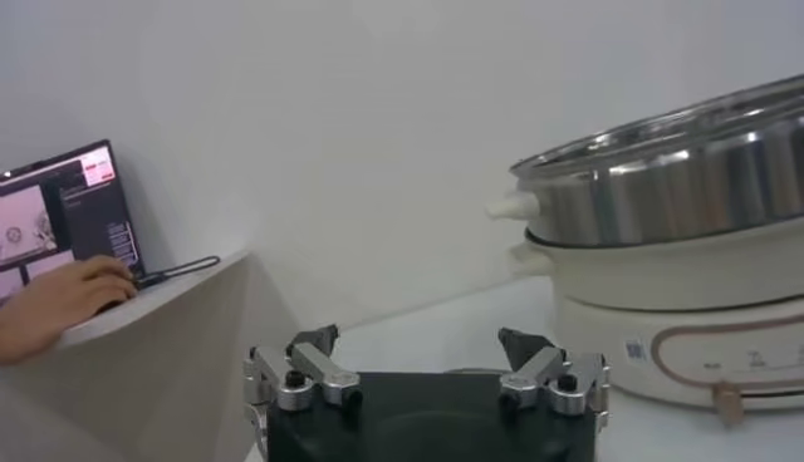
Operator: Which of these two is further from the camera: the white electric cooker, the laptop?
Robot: Probably the laptop.
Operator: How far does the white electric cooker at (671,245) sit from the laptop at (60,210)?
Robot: approx 97.1 cm
